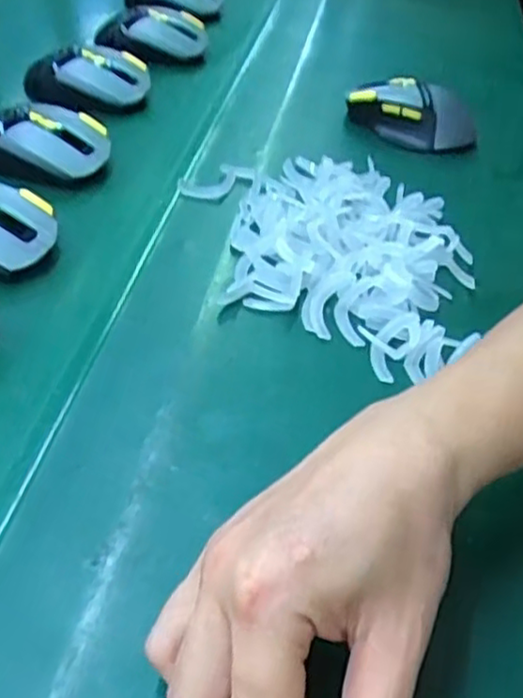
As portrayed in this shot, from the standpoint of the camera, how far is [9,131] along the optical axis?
1.790 ft

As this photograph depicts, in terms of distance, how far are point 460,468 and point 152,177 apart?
1.367ft

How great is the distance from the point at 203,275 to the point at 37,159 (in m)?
0.183

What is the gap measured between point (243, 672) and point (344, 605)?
3.8 cm

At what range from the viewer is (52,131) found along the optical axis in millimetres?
553

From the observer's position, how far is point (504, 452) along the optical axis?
0.275m

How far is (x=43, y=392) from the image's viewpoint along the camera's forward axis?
40.1 centimetres

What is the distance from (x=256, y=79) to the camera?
2.468ft

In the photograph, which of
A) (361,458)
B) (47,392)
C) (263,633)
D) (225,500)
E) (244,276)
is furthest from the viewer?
(244,276)

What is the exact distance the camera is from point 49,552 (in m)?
0.318

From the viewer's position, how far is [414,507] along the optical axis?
0.239 meters

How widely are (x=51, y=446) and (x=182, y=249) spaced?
7.02 inches

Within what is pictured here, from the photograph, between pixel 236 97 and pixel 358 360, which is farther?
pixel 236 97

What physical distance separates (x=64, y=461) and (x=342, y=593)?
0.189 metres

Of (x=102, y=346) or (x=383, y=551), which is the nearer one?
(x=383, y=551)

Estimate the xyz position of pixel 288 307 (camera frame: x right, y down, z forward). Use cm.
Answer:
(1.8, -2.7, 44.2)

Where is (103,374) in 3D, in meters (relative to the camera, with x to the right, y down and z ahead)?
(-0.093, 0.015, 0.410)

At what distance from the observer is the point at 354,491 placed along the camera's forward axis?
0.795 ft

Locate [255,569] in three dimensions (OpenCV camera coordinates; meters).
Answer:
(-0.002, 0.072, 0.226)

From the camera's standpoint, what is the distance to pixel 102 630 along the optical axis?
0.292 meters

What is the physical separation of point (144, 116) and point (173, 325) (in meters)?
0.327

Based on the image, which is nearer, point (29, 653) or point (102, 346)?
point (29, 653)

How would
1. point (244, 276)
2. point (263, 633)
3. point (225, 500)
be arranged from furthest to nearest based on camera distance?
point (244, 276) → point (225, 500) → point (263, 633)
